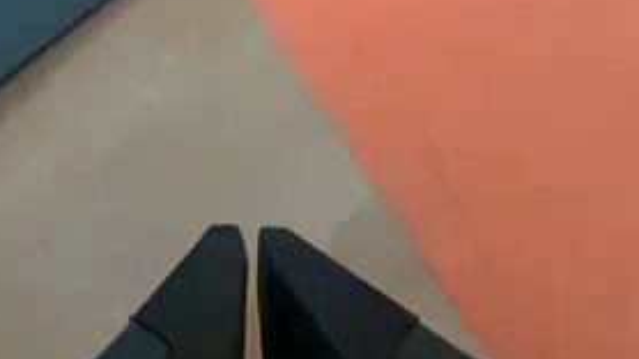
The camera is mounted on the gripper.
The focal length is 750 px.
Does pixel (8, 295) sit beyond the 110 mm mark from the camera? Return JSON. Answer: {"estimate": true}
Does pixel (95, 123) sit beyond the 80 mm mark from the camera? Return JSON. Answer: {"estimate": true}
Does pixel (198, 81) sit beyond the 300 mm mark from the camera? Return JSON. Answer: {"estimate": false}
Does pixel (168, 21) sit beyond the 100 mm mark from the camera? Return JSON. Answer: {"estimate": true}
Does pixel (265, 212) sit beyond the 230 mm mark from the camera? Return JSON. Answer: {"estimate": false}
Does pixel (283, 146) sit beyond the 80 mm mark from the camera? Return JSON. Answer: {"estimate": true}
